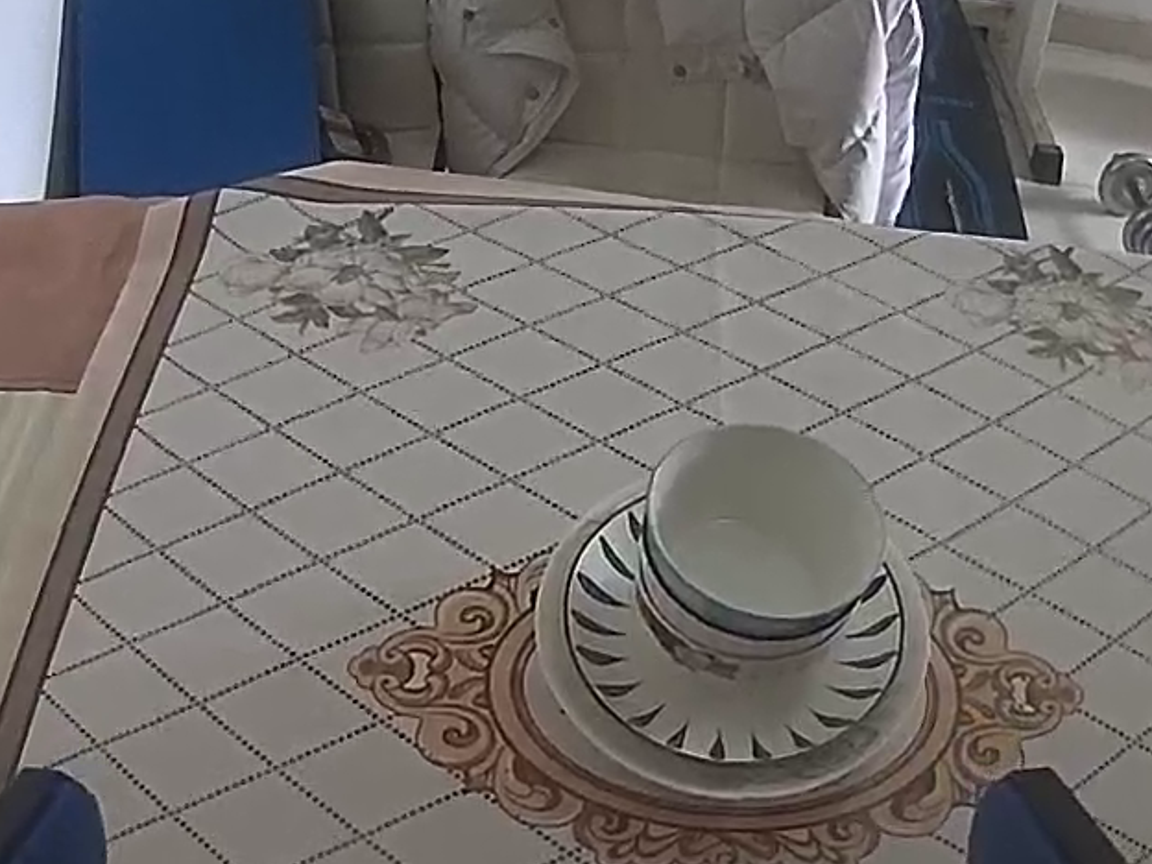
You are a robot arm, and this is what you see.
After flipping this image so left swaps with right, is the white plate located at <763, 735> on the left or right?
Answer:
Left
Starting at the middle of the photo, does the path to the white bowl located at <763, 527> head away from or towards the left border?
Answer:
Away from
